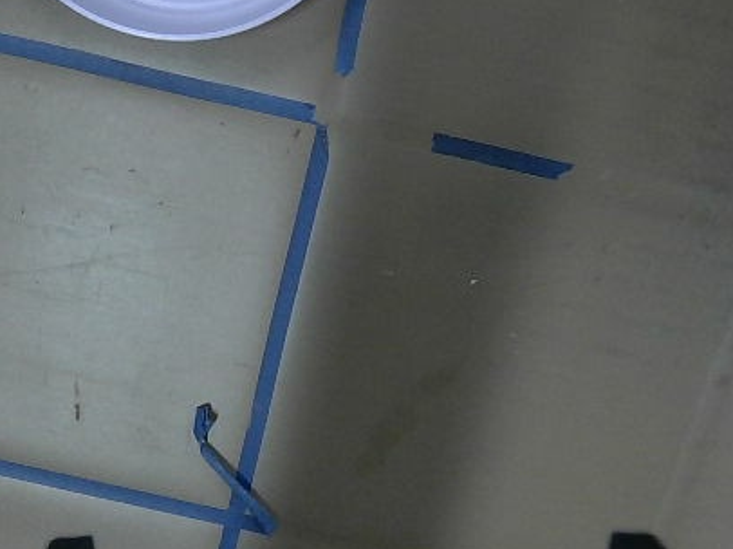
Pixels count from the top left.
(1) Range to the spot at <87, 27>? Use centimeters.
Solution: about 41.8 cm
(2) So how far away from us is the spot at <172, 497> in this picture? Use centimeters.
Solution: about 48.8 cm
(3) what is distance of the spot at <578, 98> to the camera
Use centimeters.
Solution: about 44.0 cm
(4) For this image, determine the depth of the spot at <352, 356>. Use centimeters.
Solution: about 47.1 cm
